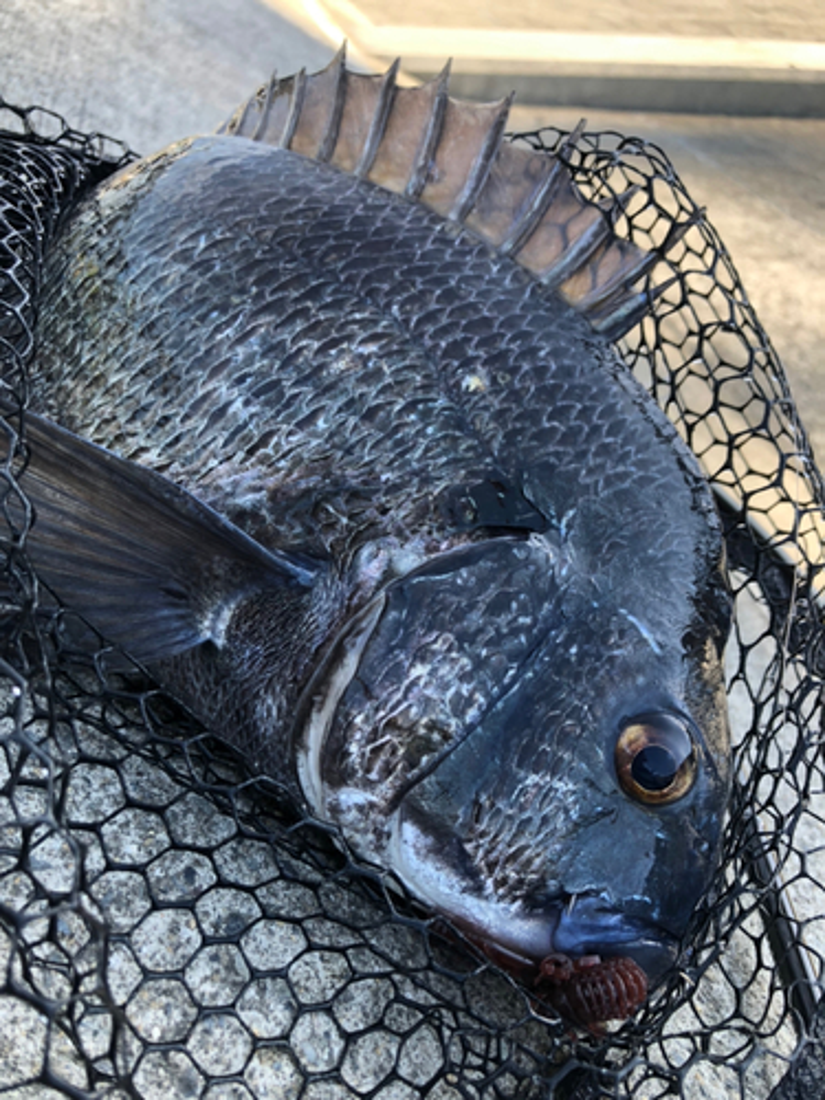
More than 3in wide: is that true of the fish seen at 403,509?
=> yes
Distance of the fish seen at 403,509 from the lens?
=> 36.5cm
